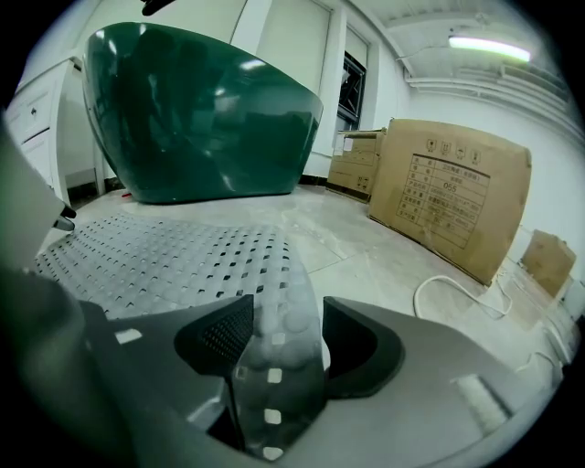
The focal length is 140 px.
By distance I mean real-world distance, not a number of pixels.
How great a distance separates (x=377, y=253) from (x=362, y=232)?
0.119m

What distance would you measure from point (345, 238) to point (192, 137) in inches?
21.14

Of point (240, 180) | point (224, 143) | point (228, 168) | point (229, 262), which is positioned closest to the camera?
point (229, 262)

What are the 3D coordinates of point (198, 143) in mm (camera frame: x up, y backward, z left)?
(272, -338, 281)

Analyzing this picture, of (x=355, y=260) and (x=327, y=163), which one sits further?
(x=327, y=163)

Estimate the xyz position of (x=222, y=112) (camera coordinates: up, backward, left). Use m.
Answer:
(0.369, -0.322, 0.207)

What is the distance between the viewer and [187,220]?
323 mm

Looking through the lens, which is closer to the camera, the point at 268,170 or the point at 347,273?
the point at 347,273

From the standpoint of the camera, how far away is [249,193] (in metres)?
0.574

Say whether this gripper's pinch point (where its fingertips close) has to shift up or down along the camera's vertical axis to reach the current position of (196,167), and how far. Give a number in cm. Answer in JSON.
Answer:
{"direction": "up", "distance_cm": 26.3}

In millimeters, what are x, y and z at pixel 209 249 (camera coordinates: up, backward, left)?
(-24, -171, 108)

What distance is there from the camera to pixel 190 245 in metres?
0.171

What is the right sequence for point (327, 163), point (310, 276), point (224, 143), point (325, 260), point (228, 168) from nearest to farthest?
point (310, 276), point (325, 260), point (224, 143), point (228, 168), point (327, 163)

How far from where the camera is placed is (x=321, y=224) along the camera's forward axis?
1.384ft

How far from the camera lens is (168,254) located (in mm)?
150

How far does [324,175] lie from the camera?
54.48 inches

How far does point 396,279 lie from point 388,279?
0.023 metres

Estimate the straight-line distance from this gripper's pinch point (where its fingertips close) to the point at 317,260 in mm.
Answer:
160

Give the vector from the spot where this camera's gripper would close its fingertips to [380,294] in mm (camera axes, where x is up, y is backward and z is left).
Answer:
(-50, -84, -156)

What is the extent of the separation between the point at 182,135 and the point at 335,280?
0.539 m

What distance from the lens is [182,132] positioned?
289 mm

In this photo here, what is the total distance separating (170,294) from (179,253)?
0.058 metres

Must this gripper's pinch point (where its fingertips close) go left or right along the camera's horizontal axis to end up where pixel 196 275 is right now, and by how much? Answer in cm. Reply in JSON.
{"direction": "left", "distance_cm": 10.0}

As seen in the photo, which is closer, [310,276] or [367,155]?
[310,276]

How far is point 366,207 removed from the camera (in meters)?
0.806

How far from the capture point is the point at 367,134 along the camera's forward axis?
2.474 ft

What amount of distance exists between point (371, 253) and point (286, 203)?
391mm
